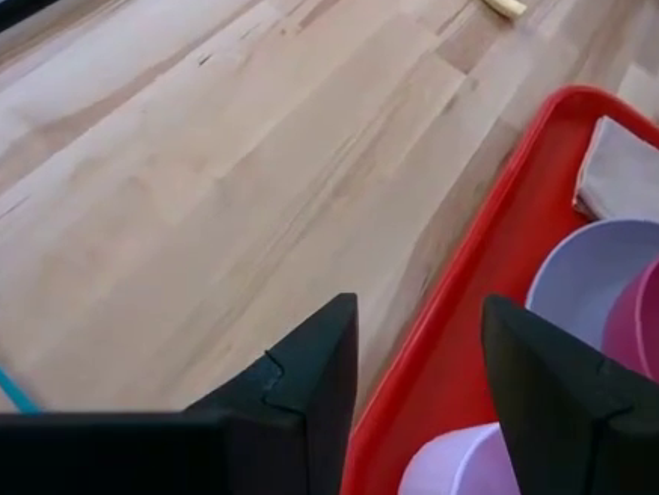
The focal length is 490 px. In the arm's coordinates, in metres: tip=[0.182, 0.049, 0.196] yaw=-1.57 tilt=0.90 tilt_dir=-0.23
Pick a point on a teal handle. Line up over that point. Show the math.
Teal handle: pixel (21, 397)
Where the gripper would land: (302, 438)
Offset right in the image ≈ -0.147 m
Offset up in the image ≈ 0.013 m
Image right, in the arm's axes = (cos(yaw), sin(yaw)) = (cos(-1.57), sin(-1.57)) = (0.001, -1.000)
Image up, in the arm's axes = (-sin(yaw), cos(yaw)) = (1.000, 0.001)
Move = offset right · image right + offset up · image up = -0.147 · (0.001, -1.000) + 0.013 · (1.000, 0.001) = (0.013, 0.147) m
New position = tip + move = (0.182, 0.049) + (0.013, 0.147) = (0.195, 0.196) m
Length of the move = √(0.013² + 0.147²) = 0.148 m
Lined up to begin with (within 0.02 m)? 0.148 ≥ 0.02, so no
